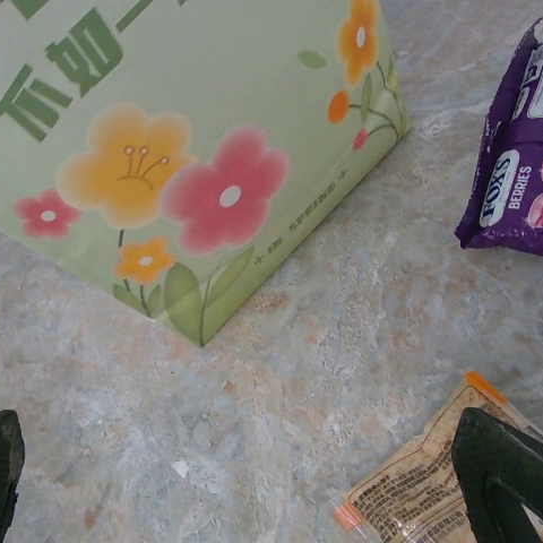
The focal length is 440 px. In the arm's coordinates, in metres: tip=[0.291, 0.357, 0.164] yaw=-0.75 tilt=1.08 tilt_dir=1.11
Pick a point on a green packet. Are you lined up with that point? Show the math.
Green packet: at (161, 146)
Going straight down, the gripper lands at: (386, 493)
Error right in the picture: about -0.046 m
Error up in the picture: about 0.128 m
Picture right, in the arm's axes = (cos(yaw), sin(yaw)) = (cos(-0.75), sin(-0.75)) = (0.732, -0.682)
Picture up, in the arm's axes = (-sin(yaw), cos(yaw)) = (0.682, 0.732)
Move = error right * picture right + error up * picture up = -0.046 * (0.732, -0.682) + 0.128 * (0.682, 0.732) = (0.054, 0.125) m
New position = tip + move = (0.291, 0.357) + (0.054, 0.125) = (0.345, 0.482) m
Distance to move = sqrt(0.054^2 + 0.125^2) = 0.136 m
Lined up (within 0.02 m)? 0.136 >= 0.02, so no
